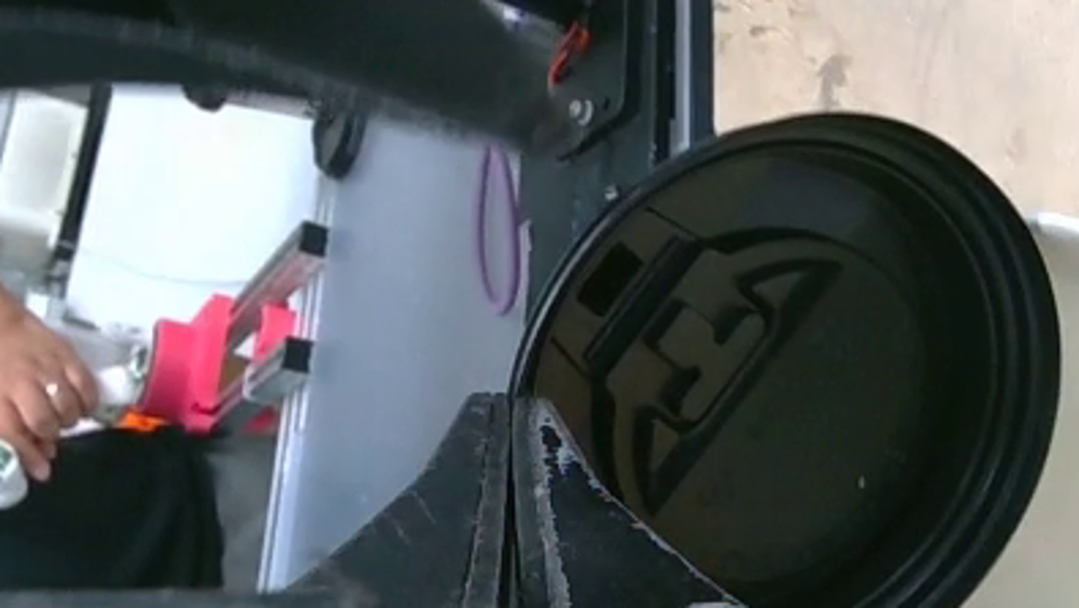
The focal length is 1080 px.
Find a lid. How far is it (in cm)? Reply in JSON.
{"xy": [791, 347], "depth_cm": 17.2}
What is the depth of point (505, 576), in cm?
8.8
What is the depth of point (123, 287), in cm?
203.1
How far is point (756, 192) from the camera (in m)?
0.166
